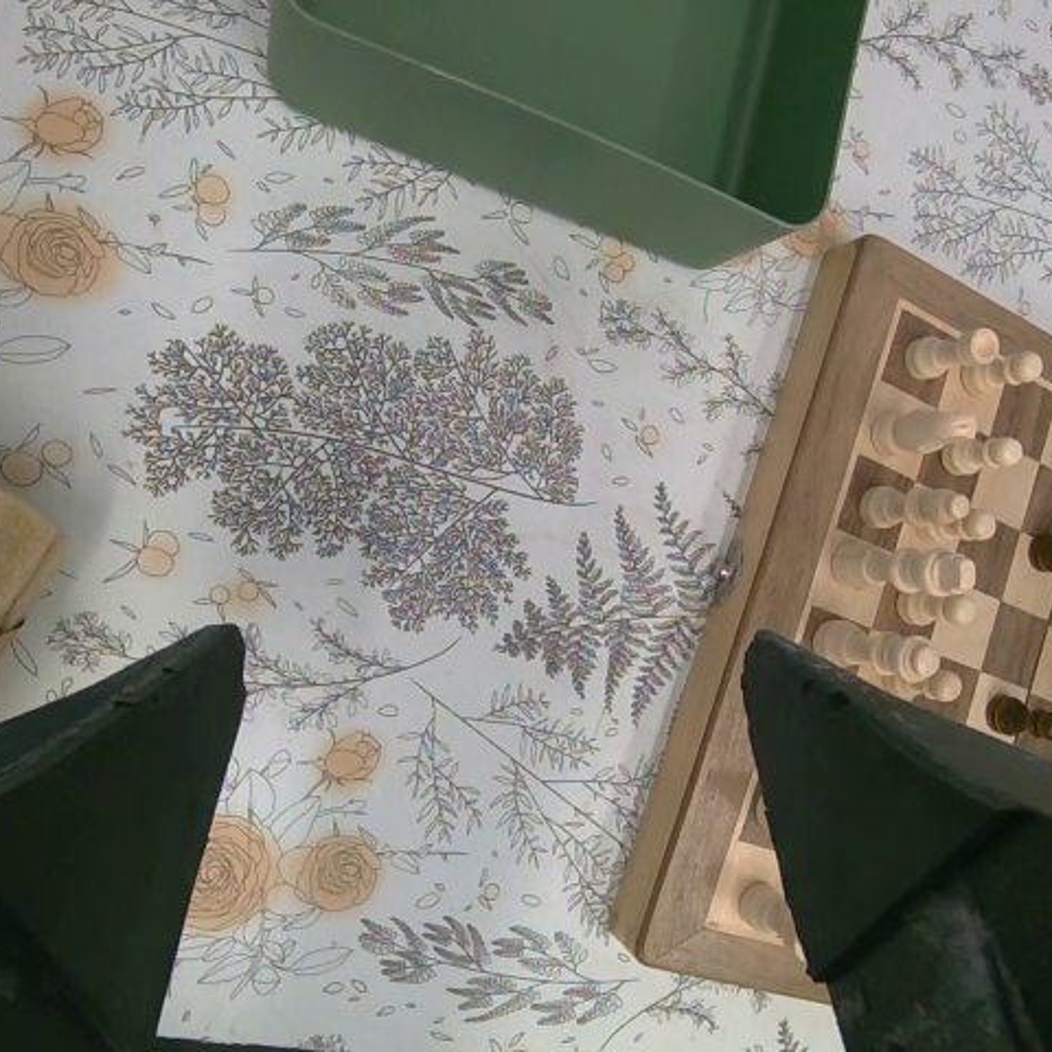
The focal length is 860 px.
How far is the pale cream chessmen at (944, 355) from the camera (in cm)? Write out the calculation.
Real span ~ 3.3 cm
Edges: (905, 361), (998, 347)
Span in the image = sqrt((998 - 905)**2 + (361 - 347)**2) = 94 px
Depth = focal length * real span / span in the image = 860 * 3.3 / 94 = 30.2 cm
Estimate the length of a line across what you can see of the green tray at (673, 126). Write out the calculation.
Real span ~ 16.1 cm
Edges: (360, 133), (840, 133)
Span in the image = 840 - 360 = 480 px
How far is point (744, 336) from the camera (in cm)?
33.8
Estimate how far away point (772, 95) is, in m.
0.325
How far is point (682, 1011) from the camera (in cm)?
33.6
